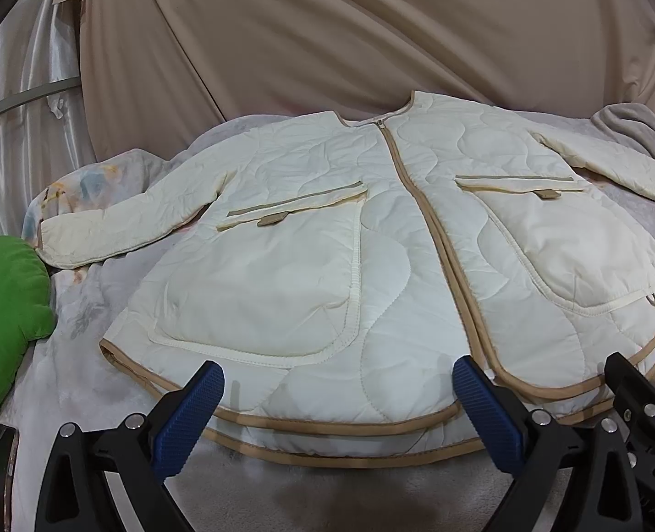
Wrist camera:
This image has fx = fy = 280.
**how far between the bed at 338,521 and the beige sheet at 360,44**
Roughly 63.7 cm in a straight line.

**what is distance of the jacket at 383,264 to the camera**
It's roughly 17.9 cm from the lens.

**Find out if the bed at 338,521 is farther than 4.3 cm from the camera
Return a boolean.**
True

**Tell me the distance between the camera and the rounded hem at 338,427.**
Close to 10.8 cm.

